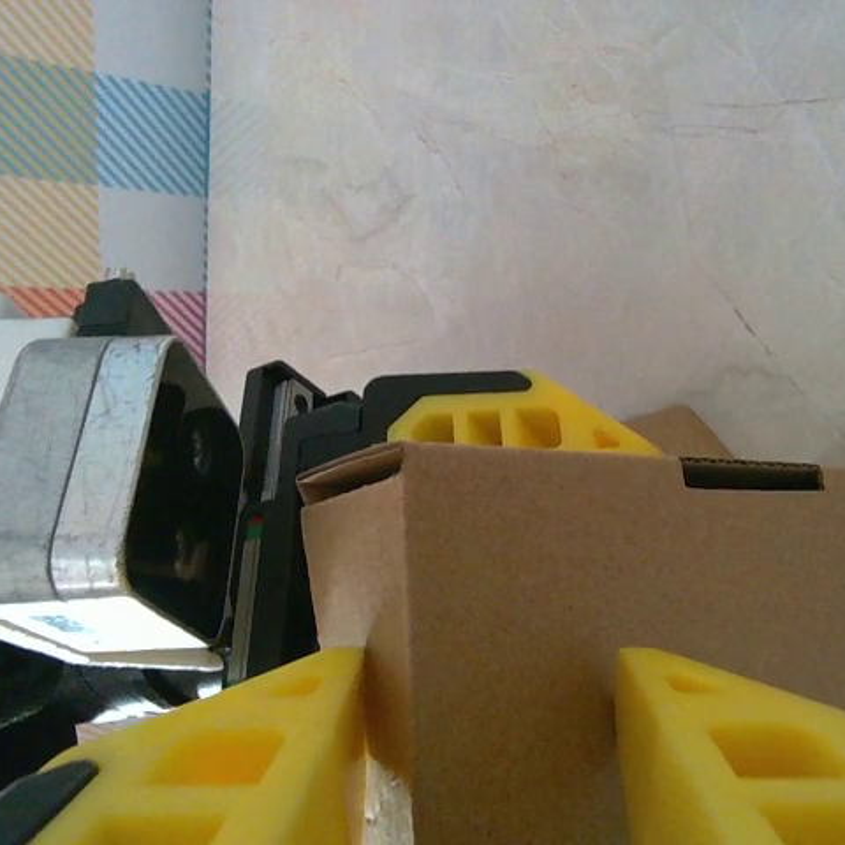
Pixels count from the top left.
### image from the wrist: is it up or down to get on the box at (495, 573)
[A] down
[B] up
[B] up

